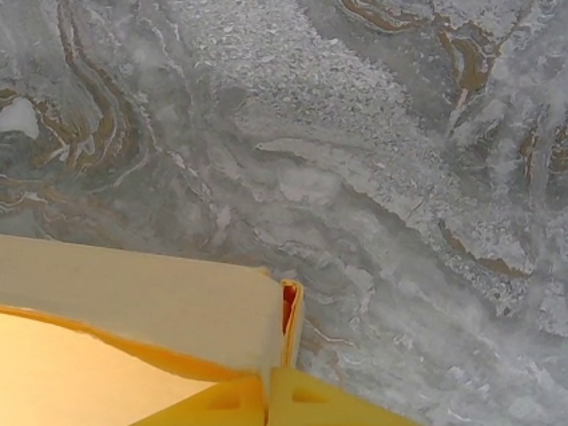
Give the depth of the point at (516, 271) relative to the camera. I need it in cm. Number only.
20.9
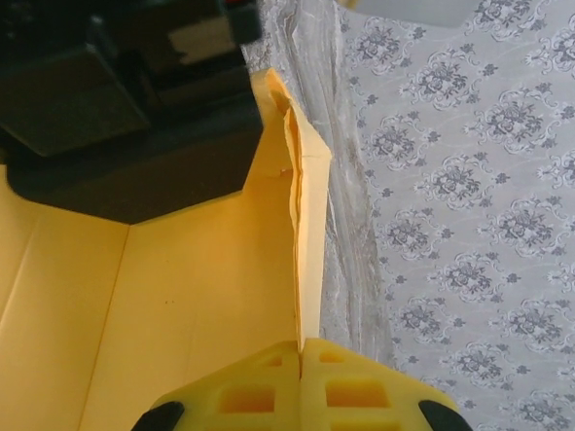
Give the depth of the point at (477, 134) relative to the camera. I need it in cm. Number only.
41.3
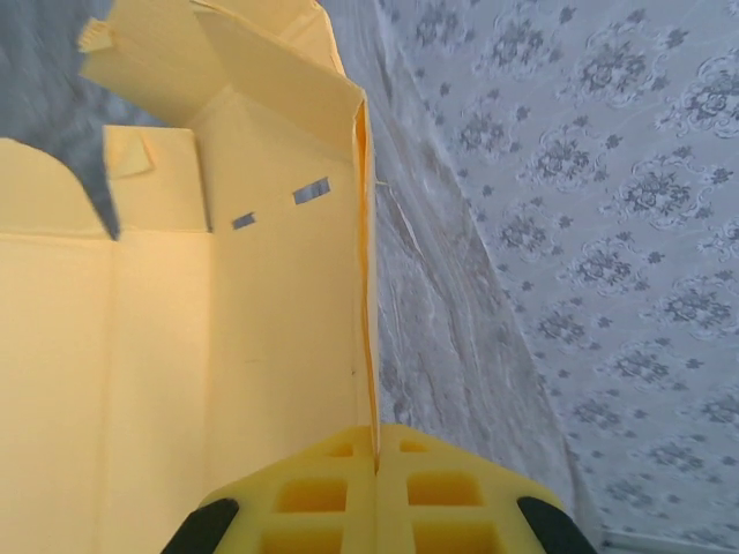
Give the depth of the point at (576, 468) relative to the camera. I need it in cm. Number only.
53.4
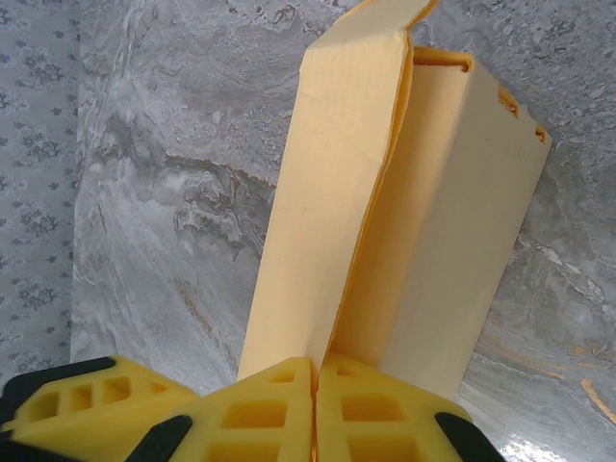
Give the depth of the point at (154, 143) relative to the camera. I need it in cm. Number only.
37.9
